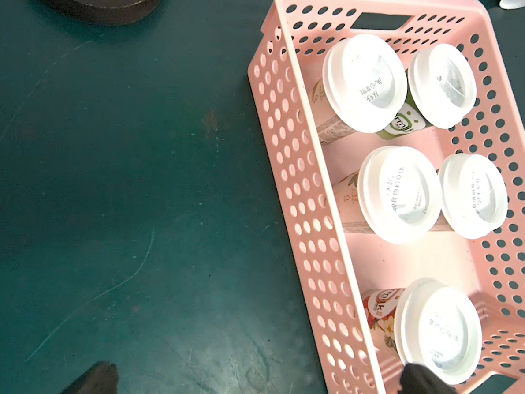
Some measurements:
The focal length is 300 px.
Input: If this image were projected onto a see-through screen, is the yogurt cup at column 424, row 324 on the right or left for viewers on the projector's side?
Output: right
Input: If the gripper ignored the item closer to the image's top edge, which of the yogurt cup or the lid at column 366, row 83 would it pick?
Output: the yogurt cup
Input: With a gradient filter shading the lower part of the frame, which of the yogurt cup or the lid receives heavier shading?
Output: the yogurt cup
